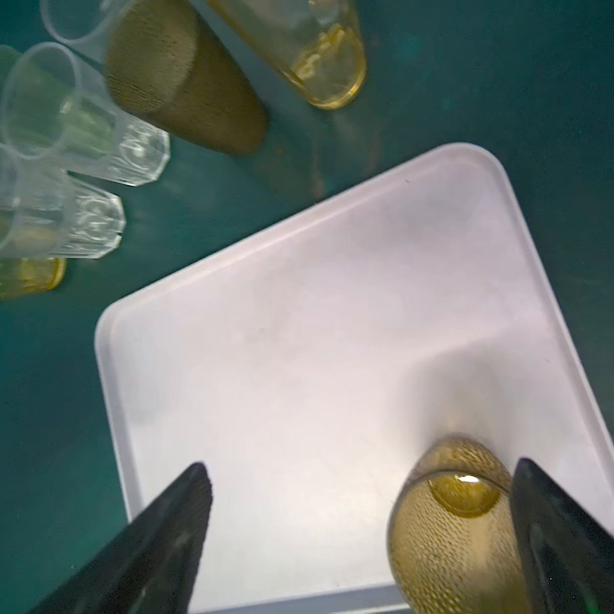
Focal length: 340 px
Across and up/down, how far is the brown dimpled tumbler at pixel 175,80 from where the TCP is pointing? Left 0.111 m; up 0.102 m
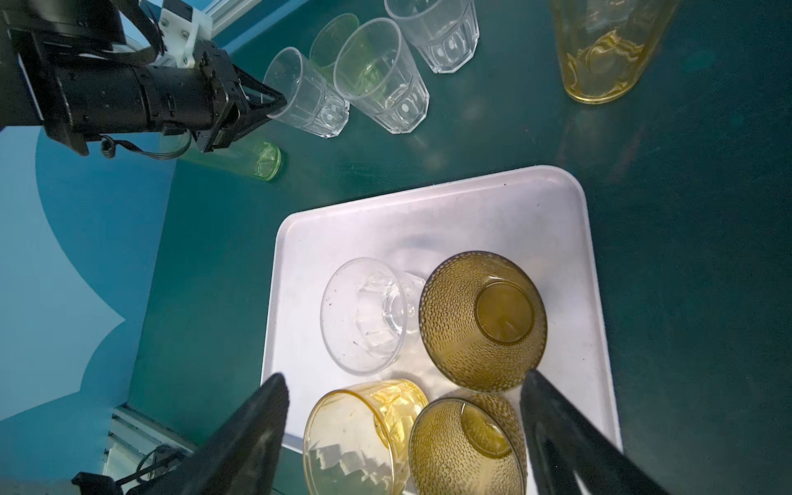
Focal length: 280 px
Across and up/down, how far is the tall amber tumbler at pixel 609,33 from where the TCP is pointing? Right 0.141 m; up 0.118 m
